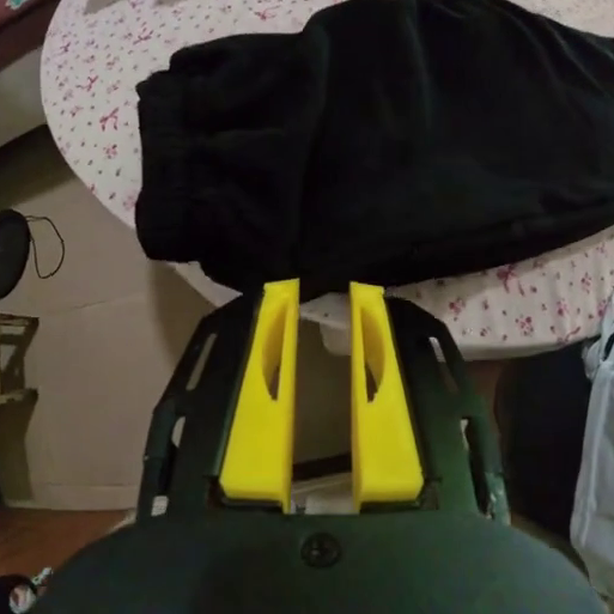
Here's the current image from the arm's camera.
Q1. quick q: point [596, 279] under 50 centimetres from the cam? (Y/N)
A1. Y

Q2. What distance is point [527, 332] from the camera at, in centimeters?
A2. 27.8

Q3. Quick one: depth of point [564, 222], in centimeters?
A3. 27.0

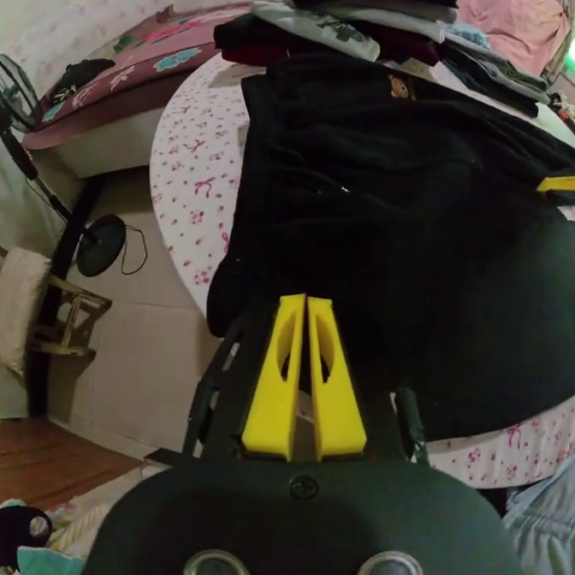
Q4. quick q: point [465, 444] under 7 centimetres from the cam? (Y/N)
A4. N

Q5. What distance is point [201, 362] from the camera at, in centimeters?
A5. 102.0

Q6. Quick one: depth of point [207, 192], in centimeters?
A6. 26.7

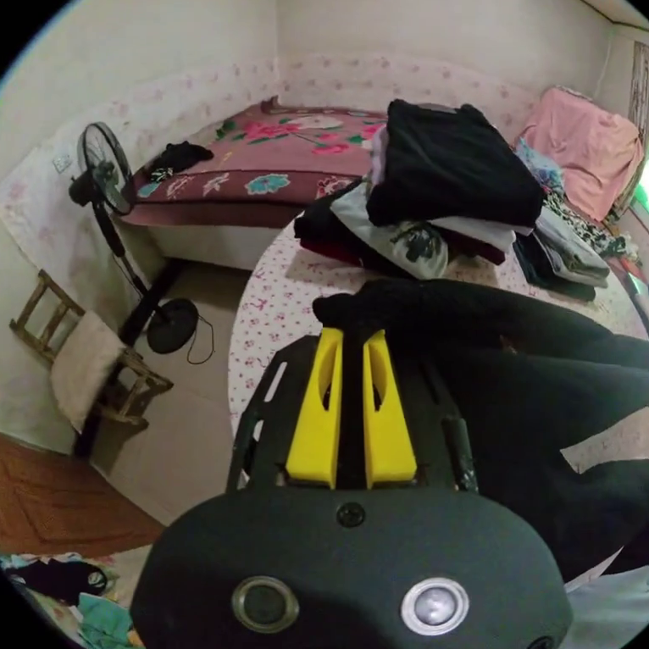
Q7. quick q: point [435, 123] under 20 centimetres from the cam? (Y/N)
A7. N

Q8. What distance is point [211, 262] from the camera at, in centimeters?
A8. 142.0

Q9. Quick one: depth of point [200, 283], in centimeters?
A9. 162.3

